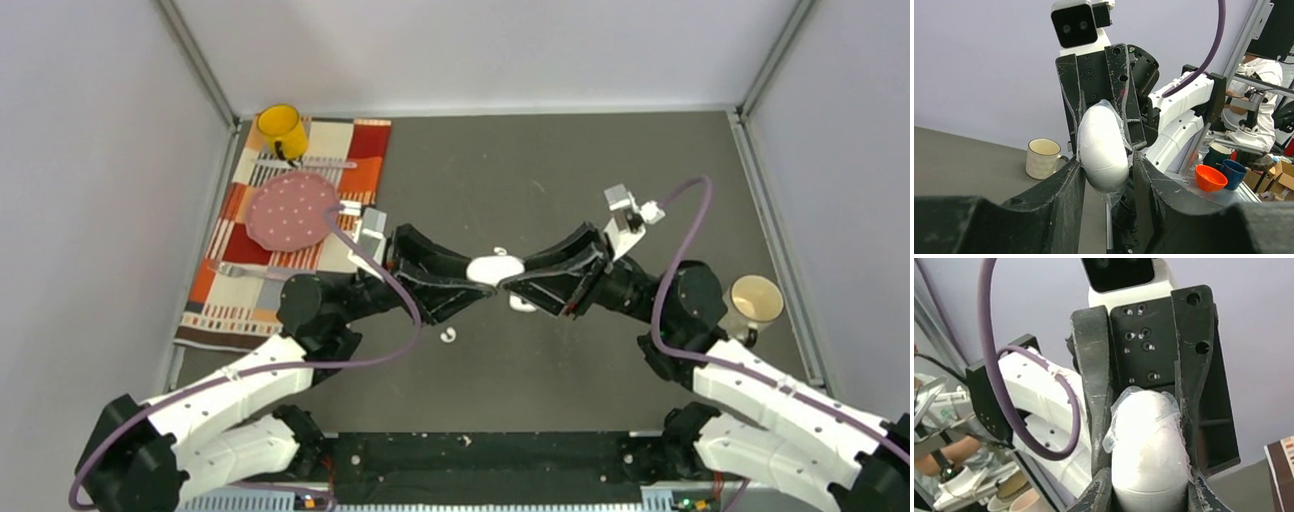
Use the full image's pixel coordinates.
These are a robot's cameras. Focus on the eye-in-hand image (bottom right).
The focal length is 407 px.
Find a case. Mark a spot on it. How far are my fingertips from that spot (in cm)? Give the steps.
Where the fingertips would meet: at (1154, 478), depth ~ 14.9 cm
Case: at (1149, 456), depth ~ 12.1 cm
Forward = object depth - fingertip depth = 12.1 - 14.9 = -2.8 cm
Right of the fingertips ~ -0.1 cm
Down from the fingertips ~ -1.0 cm
Distance = sqrt(forward**2 + right**2 + down**2) = sqrt((-2.8)**2 + (-0.1)**2 + (-1.0)**2) = 3.0 cm
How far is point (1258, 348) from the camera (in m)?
0.75
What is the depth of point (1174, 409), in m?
0.14
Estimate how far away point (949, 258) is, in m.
0.69
